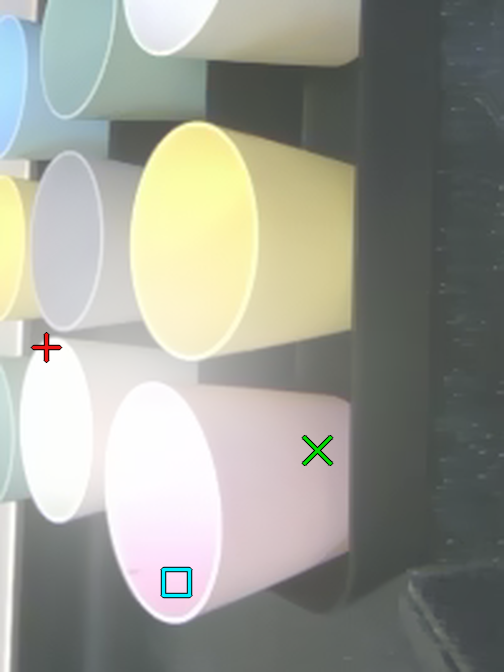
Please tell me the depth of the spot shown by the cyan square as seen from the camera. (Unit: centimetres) 27.2 centimetres.
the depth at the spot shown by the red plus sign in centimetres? 35.5 centimetres.
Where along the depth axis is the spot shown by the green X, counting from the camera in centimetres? 27.3 centimetres.
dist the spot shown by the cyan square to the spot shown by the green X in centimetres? 6.2 centimetres.
